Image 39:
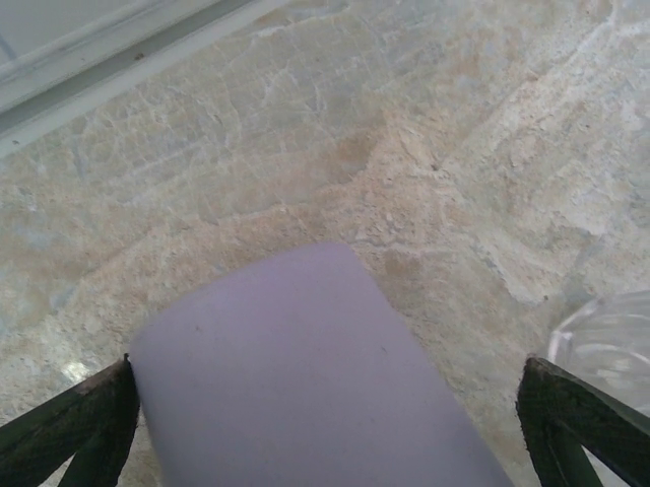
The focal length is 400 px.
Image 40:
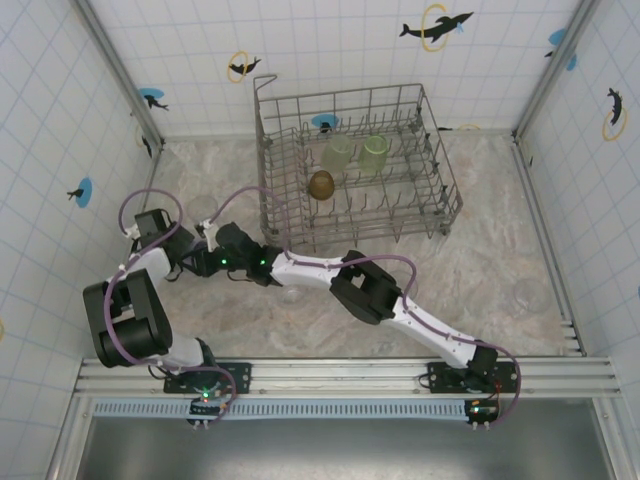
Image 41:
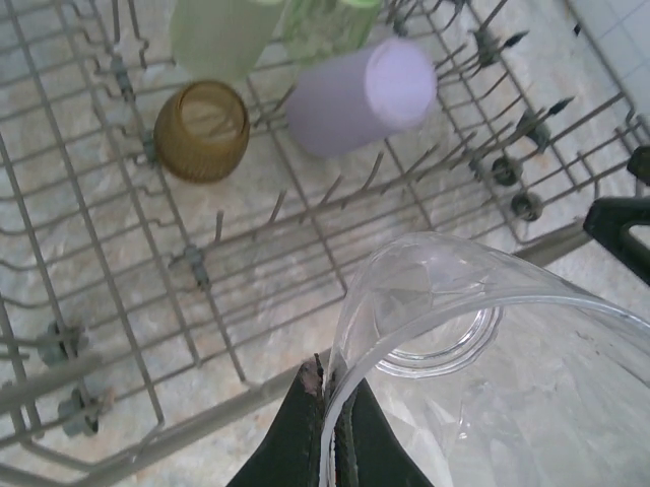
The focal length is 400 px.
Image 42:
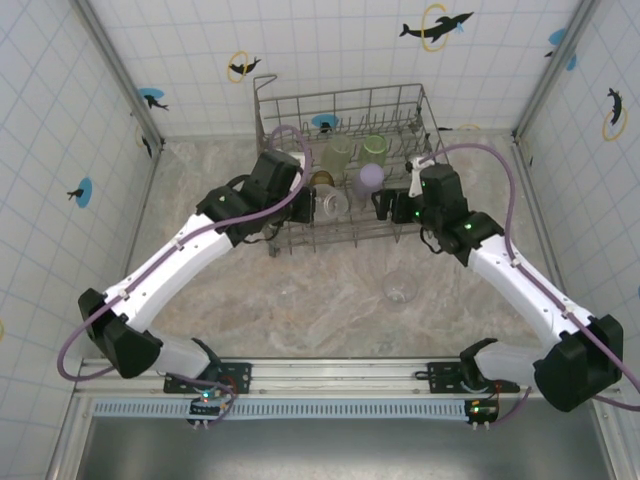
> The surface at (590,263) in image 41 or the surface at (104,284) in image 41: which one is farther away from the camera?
the surface at (590,263) in image 41
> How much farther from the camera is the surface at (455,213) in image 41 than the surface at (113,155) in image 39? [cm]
30.9 cm
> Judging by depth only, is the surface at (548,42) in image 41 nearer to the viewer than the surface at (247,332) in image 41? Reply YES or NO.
NO
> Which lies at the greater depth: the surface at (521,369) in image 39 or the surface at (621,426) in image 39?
the surface at (521,369) in image 39
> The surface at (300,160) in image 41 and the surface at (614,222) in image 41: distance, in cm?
30.3 cm
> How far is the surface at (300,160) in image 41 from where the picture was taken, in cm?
41.0 cm
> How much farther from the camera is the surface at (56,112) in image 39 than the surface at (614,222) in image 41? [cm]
2.4 cm
